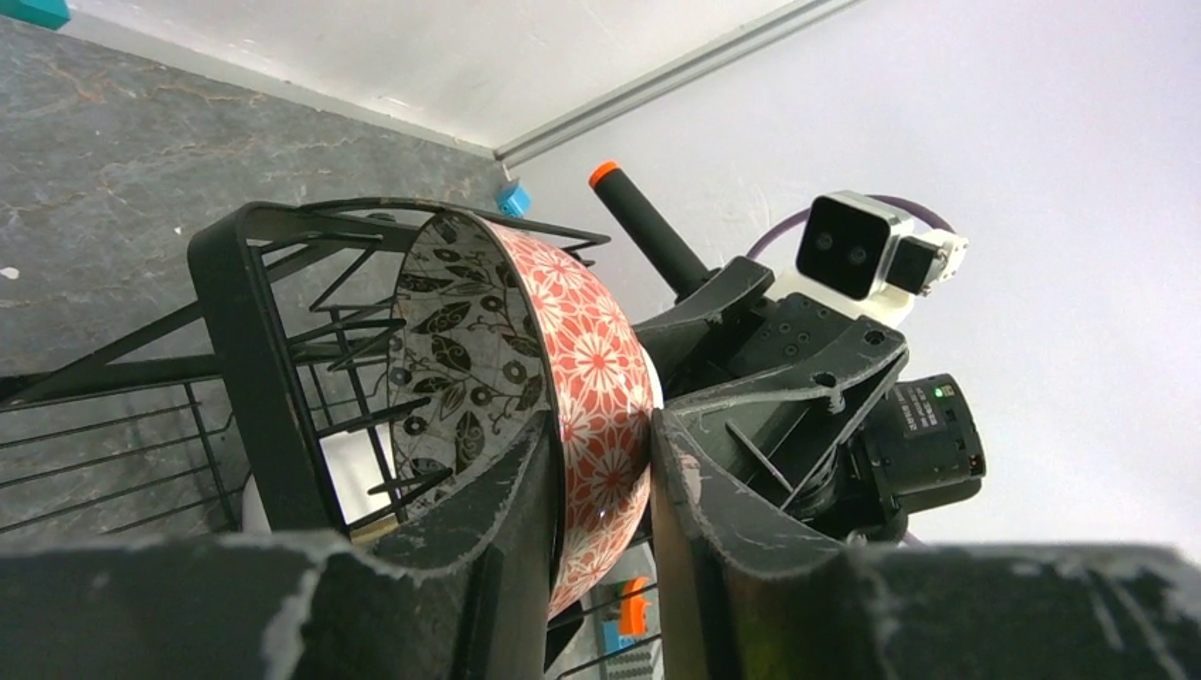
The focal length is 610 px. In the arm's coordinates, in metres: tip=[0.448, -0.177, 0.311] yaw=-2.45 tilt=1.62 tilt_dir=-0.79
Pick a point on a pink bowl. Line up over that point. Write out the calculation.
Pink bowl: pixel (514, 346)
Where the gripper would land: left of the image
Gap right in the image ≈ 0.004 m
Gap up in the image ≈ 0.045 m
Image right, in the arm's axes = (cos(yaw), sin(yaw)) = (cos(-2.45), sin(-2.45)) = (-0.770, -0.638)
Image up, in the arm's axes = (-sin(yaw), cos(yaw)) = (0.638, -0.770)
Move = gap right × image right + gap up × image up = 0.004 × (-0.770, -0.638) + 0.045 × (0.638, -0.770) = (0.026, -0.037) m
Goal = tip + move = (0.448, -0.177) + (0.026, -0.037) = (0.474, -0.214) m
Length of the move = √(0.026² + (-0.037)²) = 0.045 m
Lined up already (within 0.02 m)? 0.045 ≥ 0.02, so no
